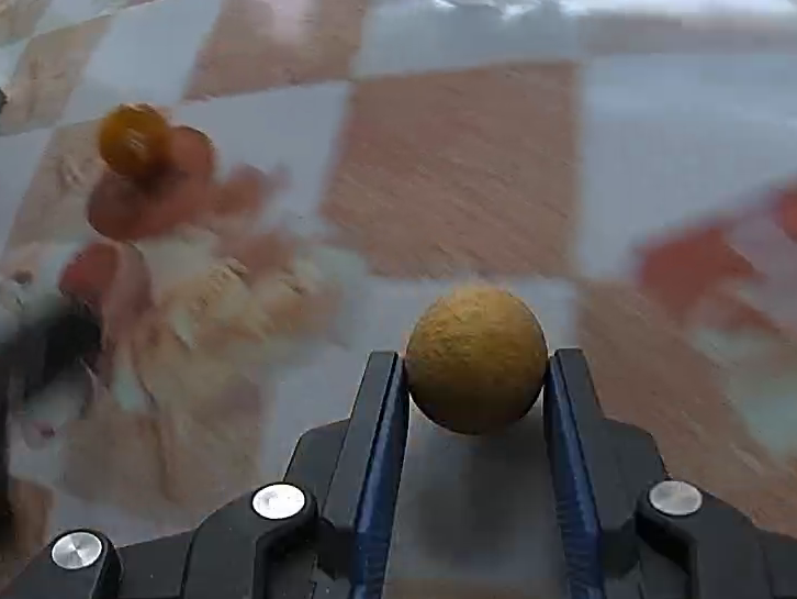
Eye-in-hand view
In this image, the depth of the small round yellow fruit located at <479, 353> is roughly 11cm.
